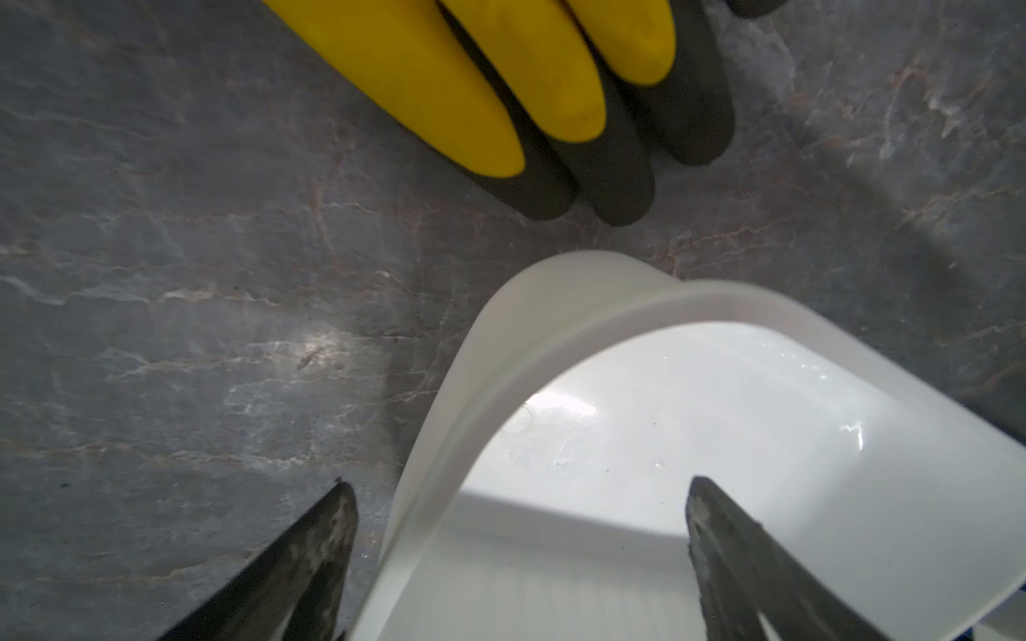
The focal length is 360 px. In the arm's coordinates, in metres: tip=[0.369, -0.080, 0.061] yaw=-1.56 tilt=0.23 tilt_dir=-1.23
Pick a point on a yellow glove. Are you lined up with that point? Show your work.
Yellow glove: pixel (489, 74)
Where the gripper would land: (490, 402)
Error right in the image ≈ -0.001 m
Error up in the image ≈ 0.099 m
Image right, in the arm's axes = (cos(yaw), sin(yaw)) = (cos(-1.56), sin(-1.56)) = (0.011, -1.000)
Image up, in the arm's axes = (-sin(yaw), cos(yaw)) = (1.000, 0.011)
Move = error right × image right + error up × image up = -0.001 × (0.011, -1.000) + 0.099 × (1.000, 0.011) = (0.099, 0.002) m
New position = tip + move = (0.369, -0.080) + (0.099, 0.002) = (0.468, -0.078) m
Distance to move = √(0.099² + 0.002²) = 0.099 m
Lined up (within 0.02 m)? 0.099 ≥ 0.02, so no
